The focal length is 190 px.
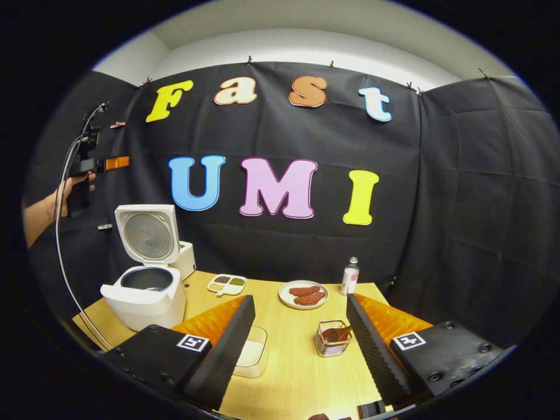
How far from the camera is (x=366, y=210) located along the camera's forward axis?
865mm

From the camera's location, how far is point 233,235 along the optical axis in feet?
3.012

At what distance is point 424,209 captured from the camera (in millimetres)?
796

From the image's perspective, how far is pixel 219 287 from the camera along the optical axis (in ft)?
2.334

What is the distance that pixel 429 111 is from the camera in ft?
2.354

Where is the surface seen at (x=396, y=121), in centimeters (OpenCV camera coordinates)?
(65.4, -59.5, 80.3)

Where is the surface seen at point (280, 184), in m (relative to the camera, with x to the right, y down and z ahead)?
(0.003, -0.137, 0.866)

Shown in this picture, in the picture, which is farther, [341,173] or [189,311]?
[341,173]

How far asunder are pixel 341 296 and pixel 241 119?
104.2 centimetres

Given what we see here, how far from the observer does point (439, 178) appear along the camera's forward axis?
0.700 m

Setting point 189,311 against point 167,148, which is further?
point 167,148

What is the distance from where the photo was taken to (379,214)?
86.4cm

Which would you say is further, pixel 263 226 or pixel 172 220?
pixel 263 226

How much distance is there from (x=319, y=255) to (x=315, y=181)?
421 mm

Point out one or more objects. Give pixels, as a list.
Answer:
- wire holder [332, 338]
- rice cooker [147, 289]
- tabletop [293, 361]

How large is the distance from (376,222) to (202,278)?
928 mm

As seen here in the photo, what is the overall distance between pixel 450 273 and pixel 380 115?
40.16 inches

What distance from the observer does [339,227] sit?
880 mm
